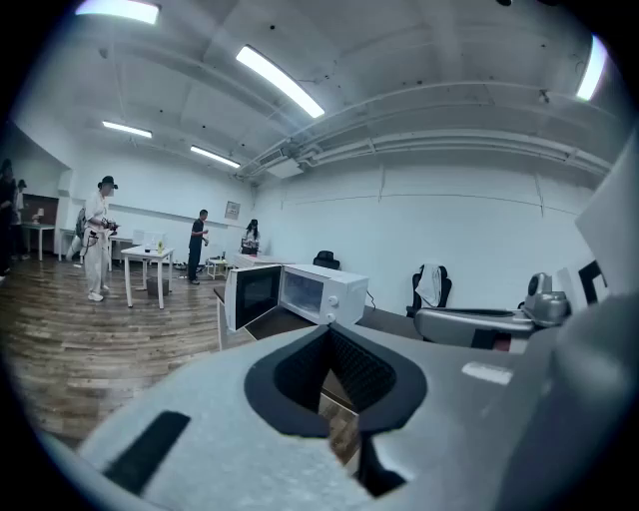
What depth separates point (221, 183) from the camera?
3946 mm

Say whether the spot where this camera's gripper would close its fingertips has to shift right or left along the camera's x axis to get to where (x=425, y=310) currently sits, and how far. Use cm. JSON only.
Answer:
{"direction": "right", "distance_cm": 9.0}

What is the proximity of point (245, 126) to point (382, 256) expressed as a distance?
12.135ft

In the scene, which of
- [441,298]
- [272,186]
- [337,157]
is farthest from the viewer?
[272,186]

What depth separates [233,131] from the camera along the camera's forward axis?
8.127 feet

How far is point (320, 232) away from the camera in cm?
302.4

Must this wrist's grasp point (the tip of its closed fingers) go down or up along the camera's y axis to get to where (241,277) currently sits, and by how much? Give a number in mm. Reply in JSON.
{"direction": "down", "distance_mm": 45}

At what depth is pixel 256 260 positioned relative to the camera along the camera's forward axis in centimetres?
257.2

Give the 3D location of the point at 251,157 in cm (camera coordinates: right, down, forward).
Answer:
(-193.6, -255.6, 340.7)

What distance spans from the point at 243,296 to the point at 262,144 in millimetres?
3861

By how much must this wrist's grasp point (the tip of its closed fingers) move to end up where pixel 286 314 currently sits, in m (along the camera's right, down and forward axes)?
(-0.214, 0.290, 0.670)

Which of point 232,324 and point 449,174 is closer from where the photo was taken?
point 232,324

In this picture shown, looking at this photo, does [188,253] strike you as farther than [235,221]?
No

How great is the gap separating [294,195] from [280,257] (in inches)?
65.03

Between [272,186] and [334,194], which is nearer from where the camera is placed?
[334,194]

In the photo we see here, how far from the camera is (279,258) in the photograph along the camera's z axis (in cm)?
345.9

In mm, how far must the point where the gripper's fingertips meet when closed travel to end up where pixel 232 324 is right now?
618

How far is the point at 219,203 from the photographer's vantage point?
159.39 inches

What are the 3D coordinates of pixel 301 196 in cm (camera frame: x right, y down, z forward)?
(-54.6, -137.2, 349.8)

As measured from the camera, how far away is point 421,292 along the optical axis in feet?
5.481

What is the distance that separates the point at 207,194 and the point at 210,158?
1068 millimetres

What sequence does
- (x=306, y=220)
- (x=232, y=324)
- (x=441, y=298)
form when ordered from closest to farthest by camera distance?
(x=232, y=324) < (x=441, y=298) < (x=306, y=220)

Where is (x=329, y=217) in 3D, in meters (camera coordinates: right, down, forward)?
(0.126, -0.701, 2.912)

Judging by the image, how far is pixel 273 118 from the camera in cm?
213.5

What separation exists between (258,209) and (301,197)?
2.122 metres

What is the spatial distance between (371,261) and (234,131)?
3930 mm

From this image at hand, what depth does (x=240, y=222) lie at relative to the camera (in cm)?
473.0
